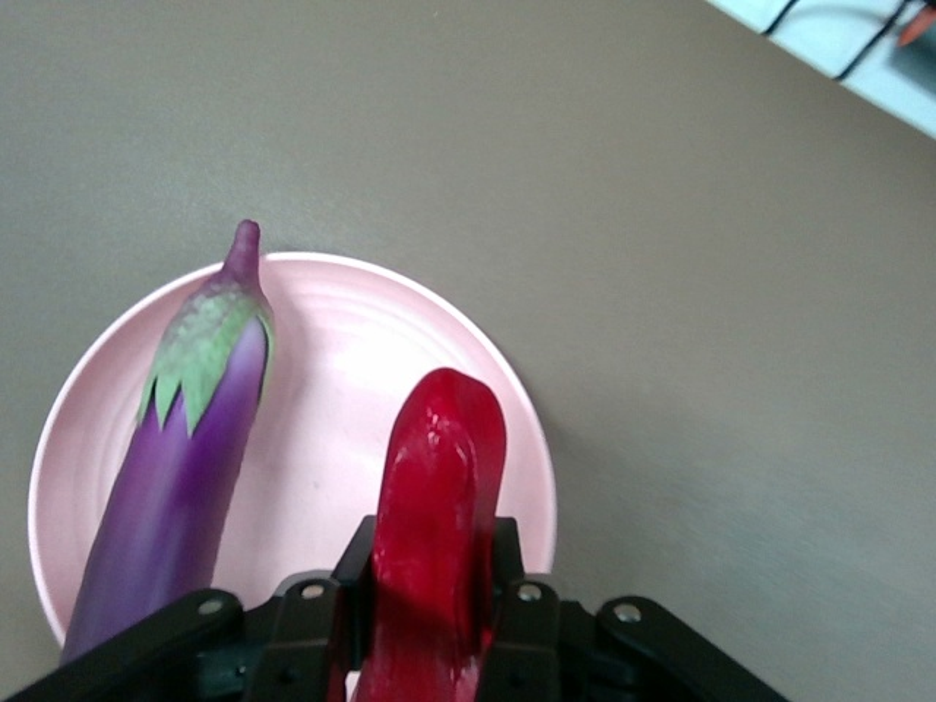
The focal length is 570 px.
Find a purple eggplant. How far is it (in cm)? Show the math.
Location: (183, 454)
Opposite edges: (133, 434), (240, 467)
Span in the image = √((240 − 133)² + (467 − 434)²) = 112 px
Real span ≈ 3.5 cm
Distance = focal length × real span / span in the image = 570 × 3.5 / 112 = 17.8 cm
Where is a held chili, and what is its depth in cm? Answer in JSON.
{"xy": [432, 497], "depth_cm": 12.4}
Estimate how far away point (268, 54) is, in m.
0.241
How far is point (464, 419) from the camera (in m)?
0.128
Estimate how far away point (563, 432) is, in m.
0.240
